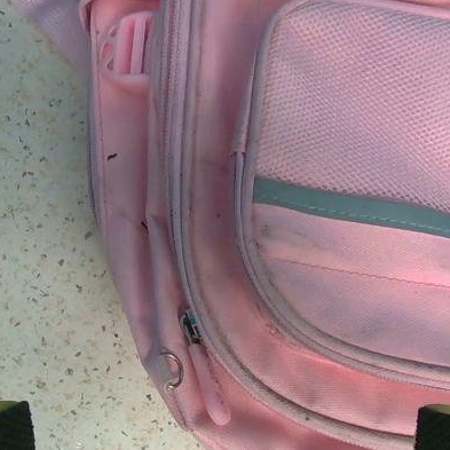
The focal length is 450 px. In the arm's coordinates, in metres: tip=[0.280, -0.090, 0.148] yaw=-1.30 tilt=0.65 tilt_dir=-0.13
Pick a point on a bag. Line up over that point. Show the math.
Bag: at (337, 176)
Spot straight below the gripper: (166, 380)
Error right in the picture ≈ 0.058 m
Error up in the picture ≈ 0.073 m
Picture right, in the arm's axes = (cos(yaw), sin(yaw)) = (cos(-1.30), sin(-1.30)) = (0.267, -0.964)
Picture up, in the arm's axes = (-sin(yaw), cos(yaw)) = (0.964, 0.267)
Move = error right × picture right + error up × picture up = 0.058 × (0.267, -0.964) + 0.073 × (0.964, 0.267) = (0.086, -0.036) m
Goal = tip + move = (0.280, -0.090) + (0.086, -0.036) = (0.366, -0.126) m
Length of the move = √(0.086² + (-0.036)²) = 0.093 m
Lined up to begin with (within 0.02 m)? 0.093 ≥ 0.02, so no
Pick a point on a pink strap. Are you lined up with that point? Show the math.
Pink strap: at (52, 8)
Spot straight below the gripper: (166, 380)
Error right in the picture ≈ -0.052 m
Error up in the picture ≈ 0.183 m
Picture right, in the arm's axes = (cos(yaw), sin(yaw)) = (cos(-1.30), sin(-1.30)) = (0.267, -0.964)
Picture up, in the arm's axes = (-sin(yaw), cos(yaw)) = (0.964, 0.267)
Move = error right × picture right + error up × picture up = -0.052 × (0.267, -0.964) + 0.183 × (0.964, 0.267) = (0.163, 0.099) m
Goal = tip + move = (0.280, -0.090) + (0.163, 0.099) = (0.443, 0.009) m
Length of the move = √(0.163² + 0.099²) = 0.191 m
Lined up (within 0.02 m)? 0.191 ≥ 0.02, so no
